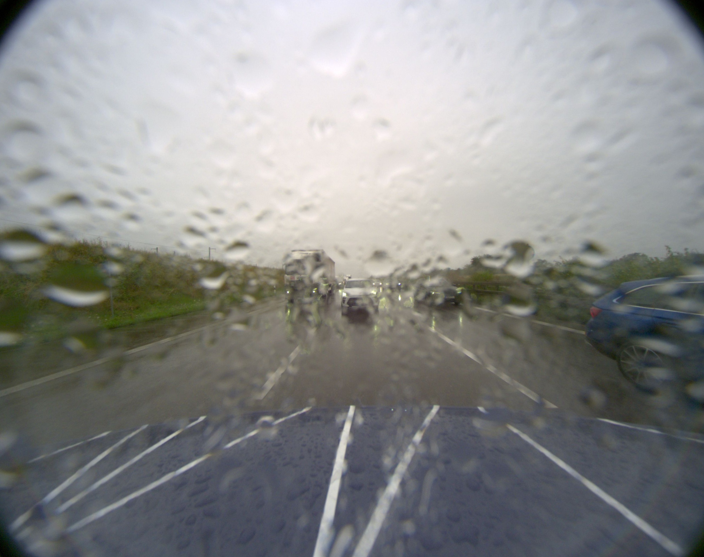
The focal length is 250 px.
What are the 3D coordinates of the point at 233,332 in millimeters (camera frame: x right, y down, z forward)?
(-3968, 1794, 8319)

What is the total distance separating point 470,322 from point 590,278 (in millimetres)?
3744

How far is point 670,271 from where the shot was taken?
5.62 meters

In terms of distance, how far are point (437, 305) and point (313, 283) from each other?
8.47 m

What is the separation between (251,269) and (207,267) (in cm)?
1133

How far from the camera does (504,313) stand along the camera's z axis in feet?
36.2

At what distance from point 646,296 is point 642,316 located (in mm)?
290

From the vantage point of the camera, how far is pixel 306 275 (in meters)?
17.5

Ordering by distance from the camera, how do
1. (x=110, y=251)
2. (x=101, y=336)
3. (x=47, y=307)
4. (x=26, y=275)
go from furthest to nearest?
(x=110, y=251) > (x=26, y=275) > (x=47, y=307) > (x=101, y=336)

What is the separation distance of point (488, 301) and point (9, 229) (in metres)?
25.6

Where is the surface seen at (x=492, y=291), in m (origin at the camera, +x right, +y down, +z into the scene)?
(8.49, 0.79, 14.95)

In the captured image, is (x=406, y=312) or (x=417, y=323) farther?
(x=406, y=312)

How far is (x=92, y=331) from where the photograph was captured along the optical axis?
27.9ft

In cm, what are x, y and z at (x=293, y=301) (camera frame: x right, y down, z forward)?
(-412, 163, 1759)

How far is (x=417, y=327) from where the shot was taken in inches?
324

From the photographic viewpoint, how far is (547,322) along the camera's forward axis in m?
8.58

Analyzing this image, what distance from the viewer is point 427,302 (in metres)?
13.9

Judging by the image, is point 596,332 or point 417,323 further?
point 417,323

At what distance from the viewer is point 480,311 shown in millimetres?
11395

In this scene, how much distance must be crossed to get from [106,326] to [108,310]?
4.41 m

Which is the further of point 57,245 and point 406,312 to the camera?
point 57,245

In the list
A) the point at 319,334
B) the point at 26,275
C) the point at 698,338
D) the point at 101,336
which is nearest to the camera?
the point at 698,338

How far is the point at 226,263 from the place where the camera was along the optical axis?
33762 millimetres
